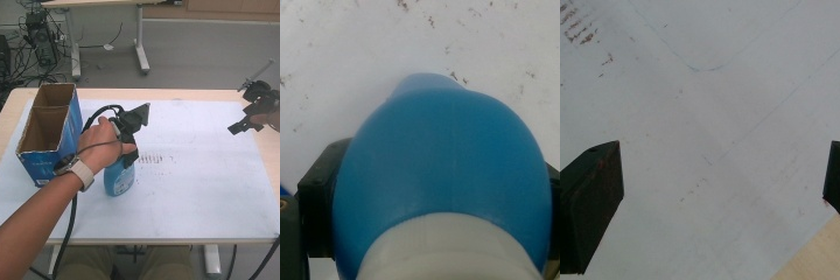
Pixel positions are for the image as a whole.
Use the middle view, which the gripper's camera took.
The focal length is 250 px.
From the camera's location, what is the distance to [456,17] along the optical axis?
0.191 metres

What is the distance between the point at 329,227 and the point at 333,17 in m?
0.170

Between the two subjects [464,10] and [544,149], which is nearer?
[464,10]

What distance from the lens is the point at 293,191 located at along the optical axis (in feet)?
0.733

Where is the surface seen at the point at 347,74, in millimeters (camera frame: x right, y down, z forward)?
(-58, -53, 198)

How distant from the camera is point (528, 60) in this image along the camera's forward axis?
20.4 centimetres

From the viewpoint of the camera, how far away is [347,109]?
20.6 centimetres

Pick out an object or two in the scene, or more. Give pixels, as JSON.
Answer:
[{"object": "bottle", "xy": [443, 169]}]

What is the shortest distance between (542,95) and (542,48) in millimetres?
36

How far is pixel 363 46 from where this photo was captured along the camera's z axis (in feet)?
0.635

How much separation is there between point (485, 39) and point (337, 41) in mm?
114

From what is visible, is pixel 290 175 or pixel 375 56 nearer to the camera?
pixel 375 56

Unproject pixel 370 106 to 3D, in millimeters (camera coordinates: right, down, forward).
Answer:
(-41, -27, 206)

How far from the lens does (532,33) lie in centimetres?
20.1

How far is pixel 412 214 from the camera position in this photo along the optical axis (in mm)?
57

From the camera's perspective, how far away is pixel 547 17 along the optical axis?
0.656 ft

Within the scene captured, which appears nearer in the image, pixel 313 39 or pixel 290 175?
pixel 313 39
